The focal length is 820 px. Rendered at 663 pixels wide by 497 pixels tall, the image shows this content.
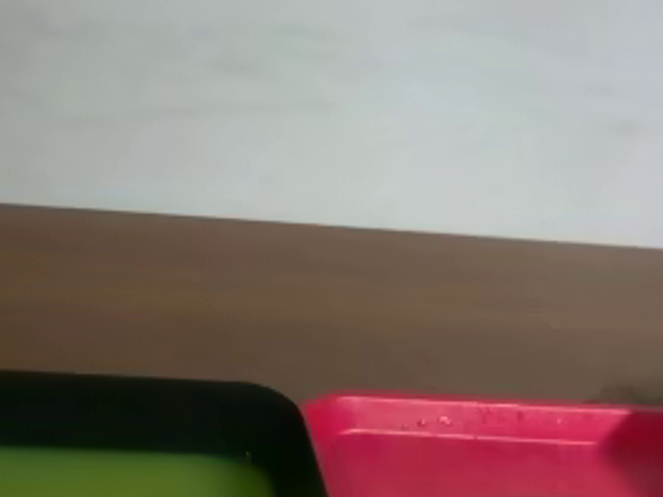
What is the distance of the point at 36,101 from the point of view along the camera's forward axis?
556mm

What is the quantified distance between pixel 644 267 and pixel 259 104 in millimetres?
329

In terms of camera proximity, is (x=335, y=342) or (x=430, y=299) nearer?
(x=335, y=342)

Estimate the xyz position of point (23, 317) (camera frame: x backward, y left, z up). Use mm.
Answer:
(-447, 176, -39)

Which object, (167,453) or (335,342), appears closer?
(167,453)

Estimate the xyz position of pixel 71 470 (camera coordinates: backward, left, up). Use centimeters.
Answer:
(-33.4, 11.1, -9.6)

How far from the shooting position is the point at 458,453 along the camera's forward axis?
0.42 metres

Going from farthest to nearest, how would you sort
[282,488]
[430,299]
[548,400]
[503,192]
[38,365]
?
[503,192] > [430,299] > [548,400] > [38,365] > [282,488]

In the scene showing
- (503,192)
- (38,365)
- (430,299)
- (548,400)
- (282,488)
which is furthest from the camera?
(503,192)

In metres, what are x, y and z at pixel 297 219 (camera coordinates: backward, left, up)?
(-0.649, 0.028, 0.022)

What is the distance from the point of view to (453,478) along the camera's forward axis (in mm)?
398

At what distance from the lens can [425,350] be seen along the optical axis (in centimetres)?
51.0

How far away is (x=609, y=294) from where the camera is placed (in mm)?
638

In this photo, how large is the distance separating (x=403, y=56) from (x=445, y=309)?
187mm

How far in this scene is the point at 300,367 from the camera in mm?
462

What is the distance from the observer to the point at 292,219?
64.7 centimetres

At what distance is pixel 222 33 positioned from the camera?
574 mm

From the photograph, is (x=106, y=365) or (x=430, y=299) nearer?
(x=106, y=365)

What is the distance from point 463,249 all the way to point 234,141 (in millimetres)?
195

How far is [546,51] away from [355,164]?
15.5cm

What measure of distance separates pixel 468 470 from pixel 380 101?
0.31 m

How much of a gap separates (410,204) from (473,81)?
0.10 m

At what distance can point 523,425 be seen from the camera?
0.44 meters
